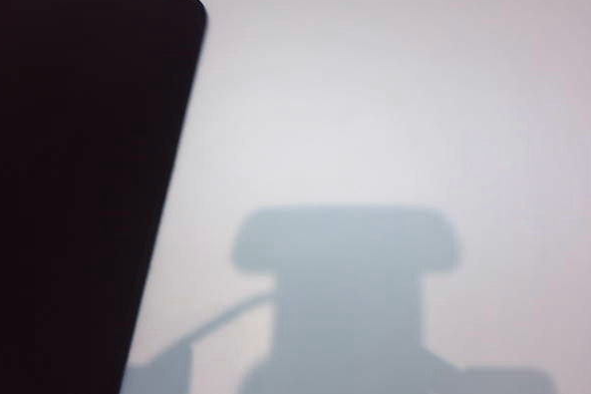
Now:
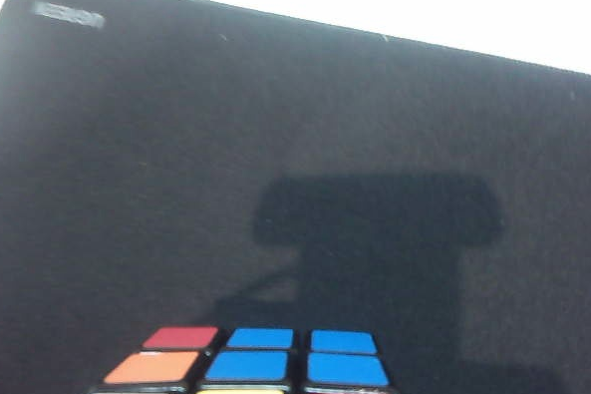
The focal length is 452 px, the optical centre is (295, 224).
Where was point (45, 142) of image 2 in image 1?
out of view
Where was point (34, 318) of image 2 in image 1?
out of view
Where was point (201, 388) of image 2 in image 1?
out of view
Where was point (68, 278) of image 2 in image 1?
out of view
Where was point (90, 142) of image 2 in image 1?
out of view
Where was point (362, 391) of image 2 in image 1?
out of view
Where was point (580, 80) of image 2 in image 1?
out of view
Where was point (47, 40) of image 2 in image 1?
out of view
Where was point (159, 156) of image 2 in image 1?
out of view
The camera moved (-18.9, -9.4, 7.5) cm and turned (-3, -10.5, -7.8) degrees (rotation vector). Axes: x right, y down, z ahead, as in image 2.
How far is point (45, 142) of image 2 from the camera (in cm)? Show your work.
Match in image 1: out of view, so can't triangulate
Estimated depth: about 19.4 cm
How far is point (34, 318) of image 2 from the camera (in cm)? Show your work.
Match in image 1: out of view, so can't triangulate
Estimated depth: about 17.8 cm
